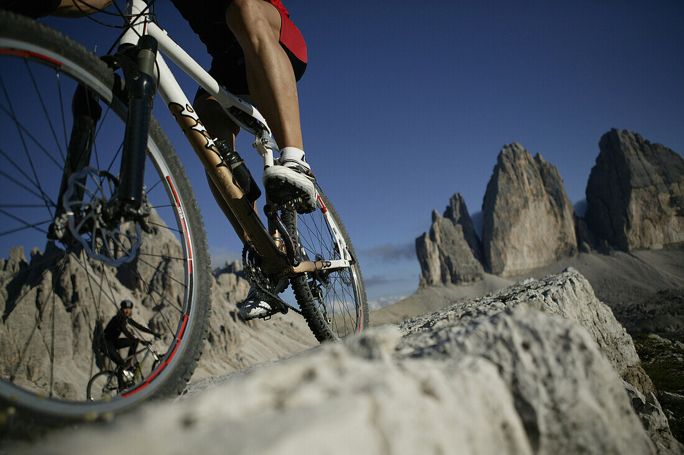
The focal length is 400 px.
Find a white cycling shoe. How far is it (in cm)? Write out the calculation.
Position in the image: (291, 183)
Edges: (265, 170), (316, 197)
Apparent size = sqrt((316 - 265)**2 + (197 - 170)**2) = 58 px
Actual size ~ 17.4 cm
Distance from the camera = focal length * actual size / apparent size = 400 * 17.4 / 58 = 120.0 cm
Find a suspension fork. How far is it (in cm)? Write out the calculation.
Position in the image: (137, 124)
Edges: (129, 210), (146, 35)
Apparent size = sqrt((146 - 129)**2 + (210 - 35)**2) = 176 px
Actual size ~ 39.2 cm
Distance from the camera = focal length * actual size / apparent size = 400 * 39.2 / 176 = 89.1 cm
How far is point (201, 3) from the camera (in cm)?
125.6
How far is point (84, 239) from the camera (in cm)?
81.8
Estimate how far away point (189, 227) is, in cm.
101.3
